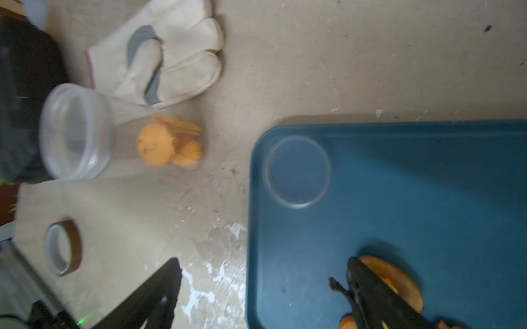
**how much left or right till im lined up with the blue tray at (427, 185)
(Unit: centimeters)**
Right: 13.2 cm

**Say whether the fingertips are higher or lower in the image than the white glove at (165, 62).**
Lower

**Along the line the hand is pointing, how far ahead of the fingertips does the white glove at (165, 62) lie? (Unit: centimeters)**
About 20.6 cm

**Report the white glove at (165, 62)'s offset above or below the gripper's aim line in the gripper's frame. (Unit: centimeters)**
Up: 9.1 cm

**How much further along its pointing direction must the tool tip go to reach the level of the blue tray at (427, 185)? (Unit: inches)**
About 2.5 in

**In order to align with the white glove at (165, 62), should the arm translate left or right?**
Left

